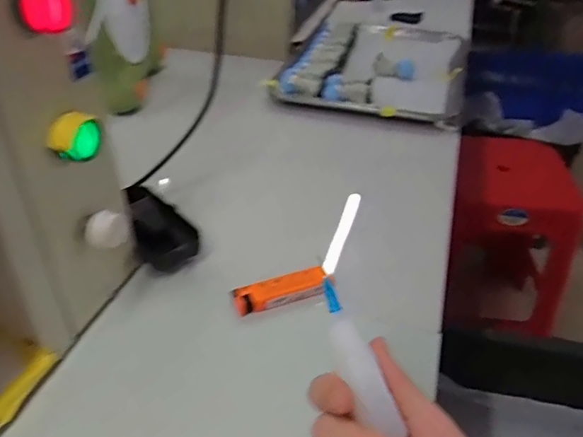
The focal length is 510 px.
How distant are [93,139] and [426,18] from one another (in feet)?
3.343

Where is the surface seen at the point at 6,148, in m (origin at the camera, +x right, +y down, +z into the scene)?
(-0.154, -0.038, 0.278)

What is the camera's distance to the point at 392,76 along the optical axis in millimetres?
772

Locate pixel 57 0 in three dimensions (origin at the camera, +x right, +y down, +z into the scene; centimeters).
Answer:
(-12.5, -11.7, 27.5)

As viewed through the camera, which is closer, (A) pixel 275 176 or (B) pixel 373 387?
(B) pixel 373 387

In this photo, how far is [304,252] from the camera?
2.466 ft

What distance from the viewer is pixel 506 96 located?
5.472 feet

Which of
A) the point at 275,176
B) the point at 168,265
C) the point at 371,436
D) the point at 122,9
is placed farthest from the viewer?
the point at 275,176

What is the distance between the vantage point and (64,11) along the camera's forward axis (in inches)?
11.04

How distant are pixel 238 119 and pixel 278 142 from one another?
0.222ft

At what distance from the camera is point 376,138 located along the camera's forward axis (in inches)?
25.73

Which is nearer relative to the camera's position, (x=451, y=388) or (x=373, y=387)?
(x=373, y=387)

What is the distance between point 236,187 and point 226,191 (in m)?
0.020

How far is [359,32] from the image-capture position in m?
0.874

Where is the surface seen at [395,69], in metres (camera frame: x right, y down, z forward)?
(0.156, -0.224, 0.774)

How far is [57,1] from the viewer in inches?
10.84

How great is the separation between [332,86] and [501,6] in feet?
7.691

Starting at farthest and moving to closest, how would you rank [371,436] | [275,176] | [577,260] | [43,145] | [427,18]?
[577,260] > [427,18] > [275,176] > [43,145] > [371,436]

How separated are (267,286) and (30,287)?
0.168 meters

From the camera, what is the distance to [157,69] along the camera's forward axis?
2.455ft

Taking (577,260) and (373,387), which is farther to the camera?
(577,260)

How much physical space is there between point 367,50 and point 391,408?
27.22 inches

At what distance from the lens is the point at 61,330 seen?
0.356m
